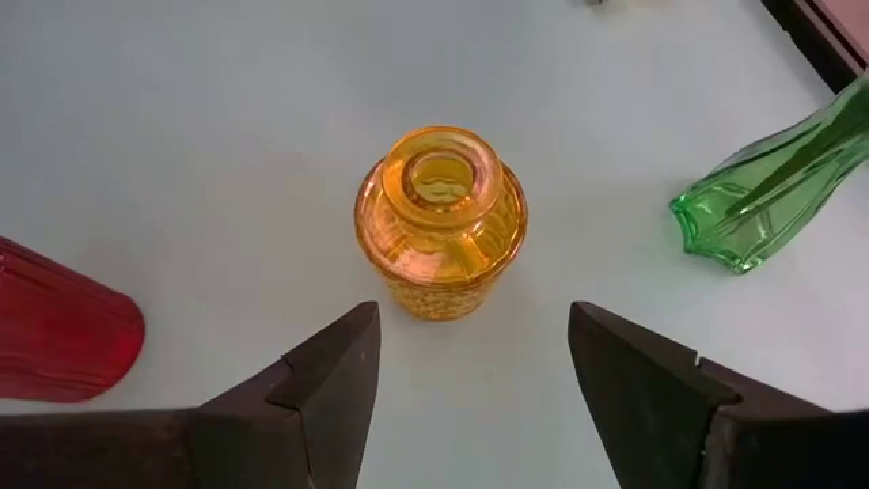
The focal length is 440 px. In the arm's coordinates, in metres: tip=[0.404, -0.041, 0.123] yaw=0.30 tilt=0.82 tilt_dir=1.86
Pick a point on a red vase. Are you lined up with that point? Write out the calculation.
Red vase: at (61, 333)
Spot straight below the gripper: (462, 391)
Offset right in the picture ≈ -0.173 m
Offset up in the picture ≈ 0.016 m
Picture right, in the arm's axes = (cos(yaw), sin(yaw)) = (cos(0.30), sin(0.30)) = (0.955, 0.296)
Picture up, in the arm's axes = (-sin(yaw), cos(yaw)) = (-0.296, 0.955)
Move = offset right × picture right + offset up × picture up = -0.173 × (0.955, 0.296) + 0.016 × (-0.296, 0.955) = (-0.170, -0.036) m
New position = tip + move = (0.404, -0.041) + (-0.170, -0.036) = (0.234, -0.077) m
Length of the move = √((-0.170)² + (-0.036)²) = 0.174 m
Lined up (within 0.02 m)? 0.174 ≥ 0.02, so no
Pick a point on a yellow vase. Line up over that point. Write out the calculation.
Yellow vase: at (440, 222)
Spot straight below the gripper: (462, 391)
Offset right in the picture ≈ -0.011 m
Offset up in the picture ≈ 0.044 m
Picture right, in the arm's axes = (cos(yaw), sin(yaw)) = (cos(0.30), sin(0.30)) = (0.955, 0.296)
Picture up, in the arm's axes = (-sin(yaw), cos(yaw)) = (-0.296, 0.955)
Move = offset right × picture right + offset up × picture up = -0.011 × (0.955, 0.296) + 0.044 × (-0.296, 0.955) = (-0.024, 0.039) m
New position = tip + move = (0.404, -0.041) + (-0.024, 0.039) = (0.380, -0.002) m
Length of the move = √((-0.024)² + 0.039²) = 0.046 m
Lined up before moving (within 0.02 m)? 0.046 ≥ 0.02, so no
